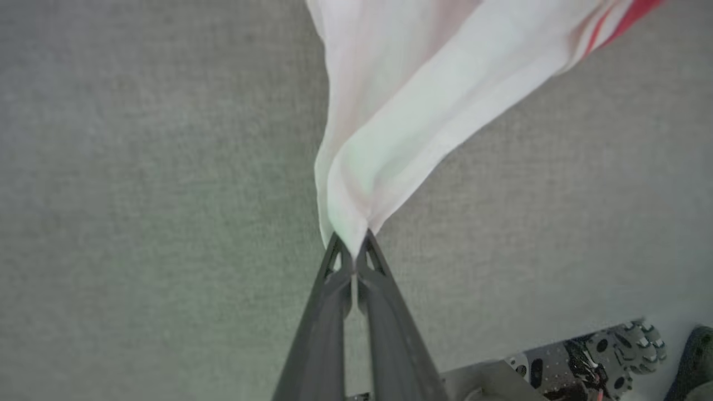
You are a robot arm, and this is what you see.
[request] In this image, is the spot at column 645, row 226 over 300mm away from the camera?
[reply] nope
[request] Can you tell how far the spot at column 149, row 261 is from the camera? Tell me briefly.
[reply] About 107mm from the camera.
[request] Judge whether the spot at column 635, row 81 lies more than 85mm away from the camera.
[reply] yep
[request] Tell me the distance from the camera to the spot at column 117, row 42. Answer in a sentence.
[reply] It's about 86mm away.
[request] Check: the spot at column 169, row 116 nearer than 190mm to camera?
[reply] yep
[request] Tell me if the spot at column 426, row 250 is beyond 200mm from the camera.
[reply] nope
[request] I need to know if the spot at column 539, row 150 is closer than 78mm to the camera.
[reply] nope
